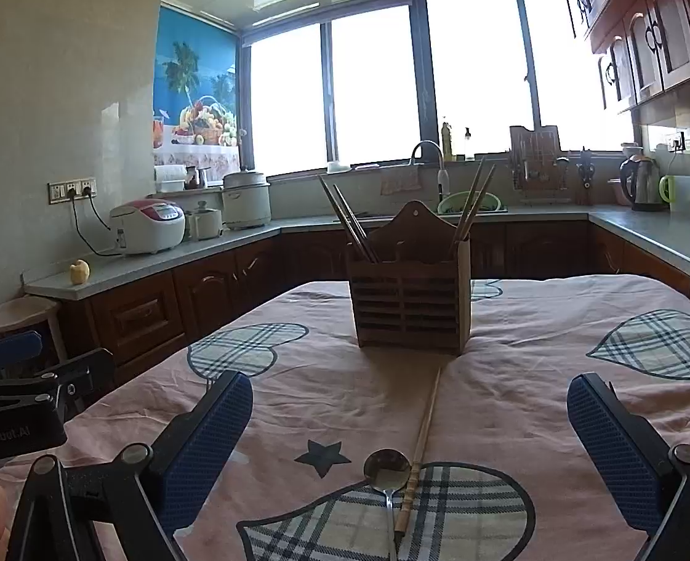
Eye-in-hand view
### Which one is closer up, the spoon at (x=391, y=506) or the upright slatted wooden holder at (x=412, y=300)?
spoon

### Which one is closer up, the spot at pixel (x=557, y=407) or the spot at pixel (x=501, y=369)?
spot at pixel (x=557, y=407)

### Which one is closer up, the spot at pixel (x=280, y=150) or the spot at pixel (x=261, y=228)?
spot at pixel (x=261, y=228)

